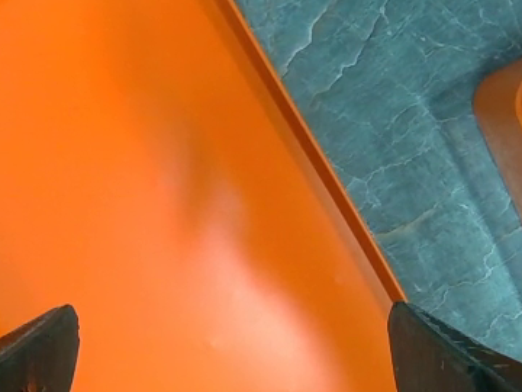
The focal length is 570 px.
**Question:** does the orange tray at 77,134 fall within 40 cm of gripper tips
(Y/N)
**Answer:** Y.

